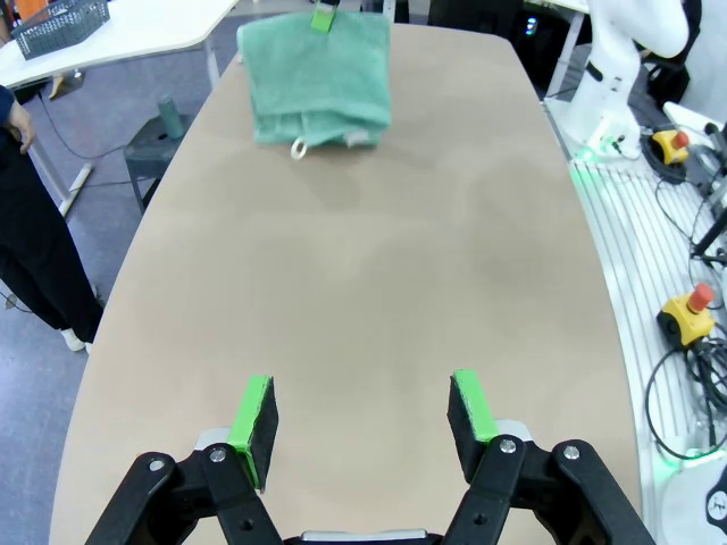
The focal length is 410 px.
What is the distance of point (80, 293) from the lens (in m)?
1.07

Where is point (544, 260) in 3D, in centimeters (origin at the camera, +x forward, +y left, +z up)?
(46.8, -22.2, 2.3)

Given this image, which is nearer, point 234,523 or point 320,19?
point 234,523

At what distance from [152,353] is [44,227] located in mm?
777

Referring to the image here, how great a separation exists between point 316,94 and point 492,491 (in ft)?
1.68

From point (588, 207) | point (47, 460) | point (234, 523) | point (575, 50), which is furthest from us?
point (575, 50)

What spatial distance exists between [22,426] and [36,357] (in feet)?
0.96

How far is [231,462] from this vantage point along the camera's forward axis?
3.70 inches

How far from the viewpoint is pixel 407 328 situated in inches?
16.39

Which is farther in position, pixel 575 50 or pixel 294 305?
pixel 575 50

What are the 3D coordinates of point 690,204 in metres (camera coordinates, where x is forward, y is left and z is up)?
(0.750, -0.783, 0.179)

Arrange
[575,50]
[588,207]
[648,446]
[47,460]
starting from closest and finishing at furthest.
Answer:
[648,446] < [588,207] < [47,460] < [575,50]

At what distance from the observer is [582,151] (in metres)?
0.79

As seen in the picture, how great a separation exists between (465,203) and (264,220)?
0.25m

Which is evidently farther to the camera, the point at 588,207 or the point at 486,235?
the point at 588,207

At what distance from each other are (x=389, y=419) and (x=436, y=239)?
0.22 metres

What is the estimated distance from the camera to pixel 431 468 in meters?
0.34

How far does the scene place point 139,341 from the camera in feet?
1.31

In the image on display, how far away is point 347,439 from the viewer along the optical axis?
1.161 feet

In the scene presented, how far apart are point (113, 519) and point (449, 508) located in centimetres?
32.0

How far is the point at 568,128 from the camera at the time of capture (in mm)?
816

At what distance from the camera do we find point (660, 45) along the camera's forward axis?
51.6cm

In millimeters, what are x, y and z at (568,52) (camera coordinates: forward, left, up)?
(1677, -1042, 1146)
